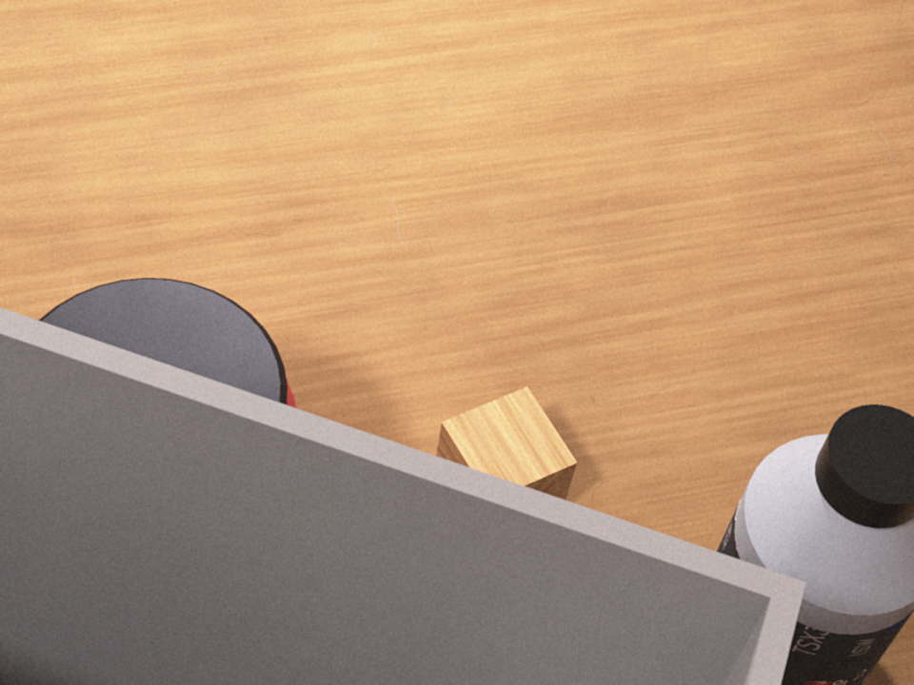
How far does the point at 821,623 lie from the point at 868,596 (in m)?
0.017

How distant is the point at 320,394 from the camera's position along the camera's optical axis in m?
0.594

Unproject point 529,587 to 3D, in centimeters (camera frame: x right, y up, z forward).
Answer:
(1.4, -4.8, 34.4)

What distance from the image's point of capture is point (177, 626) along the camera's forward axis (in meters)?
0.415

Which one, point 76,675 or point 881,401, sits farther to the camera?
point 881,401

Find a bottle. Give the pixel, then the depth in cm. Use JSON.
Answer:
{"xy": [837, 539], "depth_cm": 46.5}

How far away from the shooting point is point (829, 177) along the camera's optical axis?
2.201ft

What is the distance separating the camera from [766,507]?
48.0 centimetres

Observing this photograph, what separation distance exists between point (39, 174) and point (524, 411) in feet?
0.668

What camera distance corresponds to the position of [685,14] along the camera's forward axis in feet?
2.338

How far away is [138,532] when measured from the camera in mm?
382

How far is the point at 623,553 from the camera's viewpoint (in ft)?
1.059

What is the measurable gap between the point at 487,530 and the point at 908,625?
0.910ft

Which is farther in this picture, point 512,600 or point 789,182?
point 789,182

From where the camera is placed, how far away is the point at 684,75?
27.30 inches

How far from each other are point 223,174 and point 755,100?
0.686 ft

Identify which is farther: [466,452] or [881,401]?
[881,401]

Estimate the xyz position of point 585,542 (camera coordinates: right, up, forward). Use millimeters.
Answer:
(23, -37, 324)
